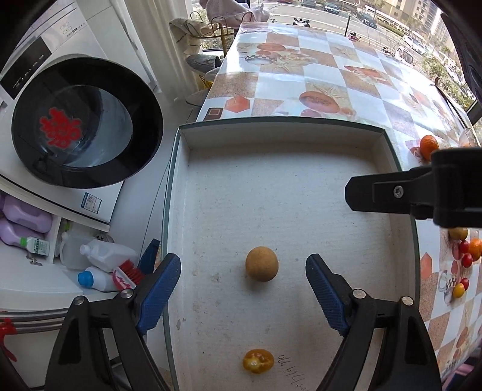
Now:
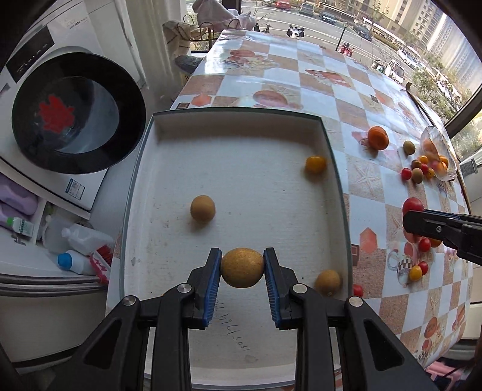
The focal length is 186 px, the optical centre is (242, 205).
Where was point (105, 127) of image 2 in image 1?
[118, 136]
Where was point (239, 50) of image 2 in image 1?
[267, 43]
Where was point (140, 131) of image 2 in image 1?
[158, 139]
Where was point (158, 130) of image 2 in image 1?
[186, 148]
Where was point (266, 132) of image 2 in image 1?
[325, 147]
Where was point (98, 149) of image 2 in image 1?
[113, 161]
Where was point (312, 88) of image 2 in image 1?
[358, 89]
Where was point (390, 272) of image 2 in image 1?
[439, 294]
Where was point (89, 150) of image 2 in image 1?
[102, 163]
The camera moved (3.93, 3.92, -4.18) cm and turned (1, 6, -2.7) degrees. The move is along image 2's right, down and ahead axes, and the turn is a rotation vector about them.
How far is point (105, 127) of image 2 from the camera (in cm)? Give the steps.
In image 1: (118, 136)
Lens distortion: too large to triangulate
Estimated depth ≈ 45.0 cm
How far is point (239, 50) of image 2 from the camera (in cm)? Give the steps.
In image 1: (267, 43)
Lens distortion: too large to triangulate
Estimated depth ≈ 30.2 cm
